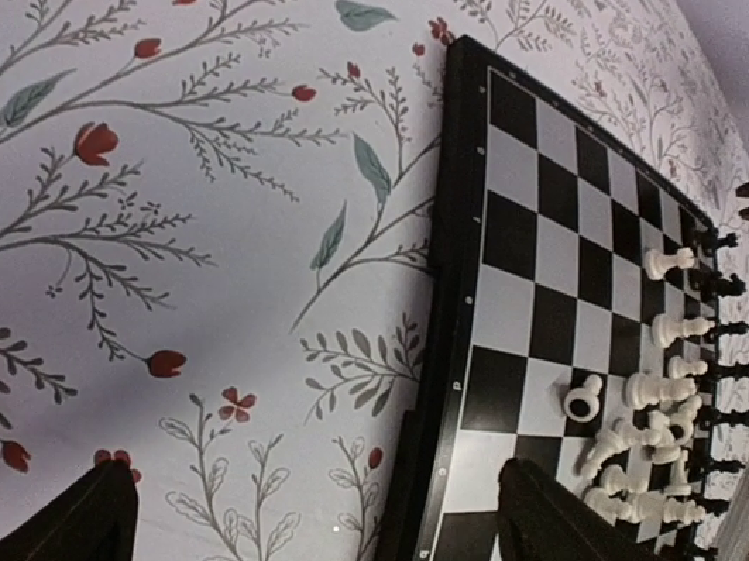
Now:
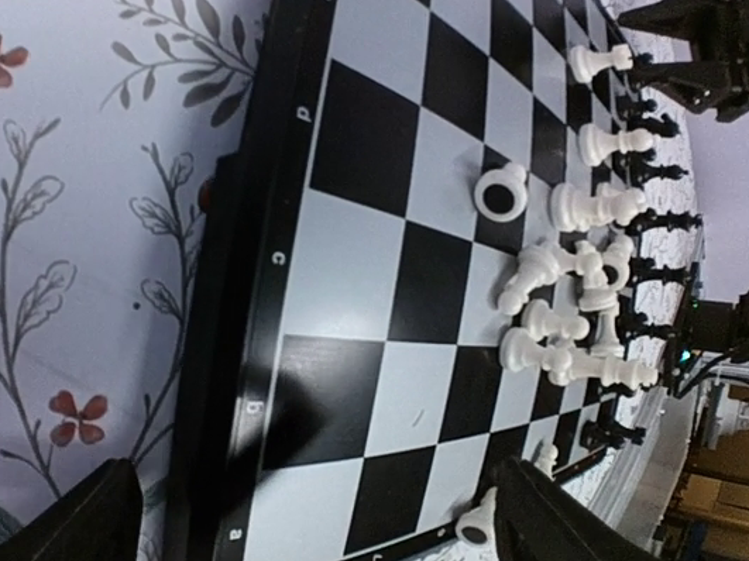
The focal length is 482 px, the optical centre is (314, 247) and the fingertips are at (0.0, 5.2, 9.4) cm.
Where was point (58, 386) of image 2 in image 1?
out of view
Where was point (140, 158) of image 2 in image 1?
[332, 446]
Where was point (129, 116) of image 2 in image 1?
[322, 423]
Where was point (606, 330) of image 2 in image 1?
[676, 474]
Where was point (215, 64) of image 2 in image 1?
[370, 375]
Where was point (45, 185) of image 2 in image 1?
[278, 473]
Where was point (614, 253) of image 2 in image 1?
[682, 413]
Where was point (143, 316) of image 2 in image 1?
[339, 534]
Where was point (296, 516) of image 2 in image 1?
out of view
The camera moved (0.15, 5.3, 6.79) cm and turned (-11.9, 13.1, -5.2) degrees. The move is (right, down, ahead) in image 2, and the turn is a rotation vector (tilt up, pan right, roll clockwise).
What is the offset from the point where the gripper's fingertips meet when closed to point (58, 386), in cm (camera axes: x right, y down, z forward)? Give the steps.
In image 1: out of view, so can't triangulate
Depth ≈ 8.7 cm
Right of the camera ≈ -5.3 cm
Down from the camera ≈ 2.9 cm
Offset = (right, down, depth) - fingertips = (-5.3, 2.9, 8.7) - (0.0, 5.2, 9.4) = (-5.3, -2.3, -0.7) cm
If I closed now, would that point be between the fingertips? no
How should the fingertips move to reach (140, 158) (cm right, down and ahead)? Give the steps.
In image 1: (332, 446)
Lens distortion: too large to triangulate
Depth ≈ 9.7 cm
Right of the camera ≈ -3.7 cm
Down from the camera ≈ -1.9 cm
Offset = (right, down, depth) - fingertips = (-3.7, -1.9, 9.7) - (0.0, 5.2, 9.4) = (-3.7, -7.1, 0.3) cm
If I closed now, would that point be between the fingertips? no
